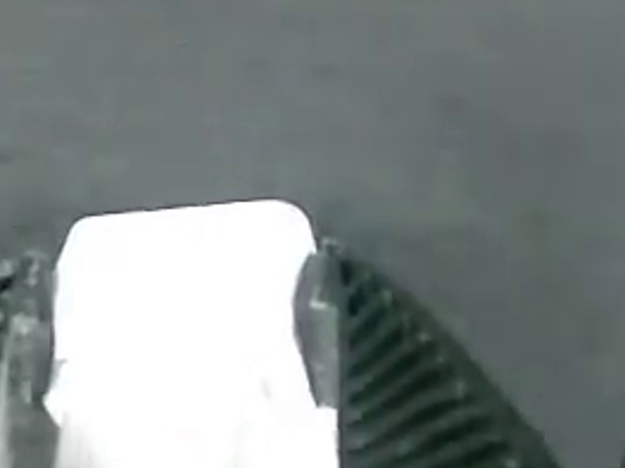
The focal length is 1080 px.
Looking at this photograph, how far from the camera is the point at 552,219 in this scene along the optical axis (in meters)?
0.169

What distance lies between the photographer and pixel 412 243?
16.8 centimetres

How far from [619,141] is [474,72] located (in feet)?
0.084

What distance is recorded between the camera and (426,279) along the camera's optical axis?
17.2cm

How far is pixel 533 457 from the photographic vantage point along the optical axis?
0.326 ft

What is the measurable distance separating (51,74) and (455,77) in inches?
2.26

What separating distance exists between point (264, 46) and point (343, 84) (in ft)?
0.042

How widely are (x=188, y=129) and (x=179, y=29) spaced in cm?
1.5

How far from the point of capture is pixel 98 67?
148 millimetres

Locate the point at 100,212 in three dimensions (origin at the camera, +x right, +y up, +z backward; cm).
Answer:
(-3.1, 0.3, -15.9)

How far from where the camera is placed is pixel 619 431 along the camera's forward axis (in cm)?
19.2

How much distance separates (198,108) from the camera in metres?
0.152

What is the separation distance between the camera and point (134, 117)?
152mm

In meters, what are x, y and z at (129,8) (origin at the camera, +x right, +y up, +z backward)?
(-0.025, 0.031, -0.144)

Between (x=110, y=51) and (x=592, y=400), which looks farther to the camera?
(x=592, y=400)

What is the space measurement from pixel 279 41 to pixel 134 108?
0.075ft

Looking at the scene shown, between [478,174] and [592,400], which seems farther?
[592,400]

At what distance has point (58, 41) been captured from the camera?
0.145 metres

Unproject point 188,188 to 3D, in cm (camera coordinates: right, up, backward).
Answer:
(-1.8, 0.7, -15.9)
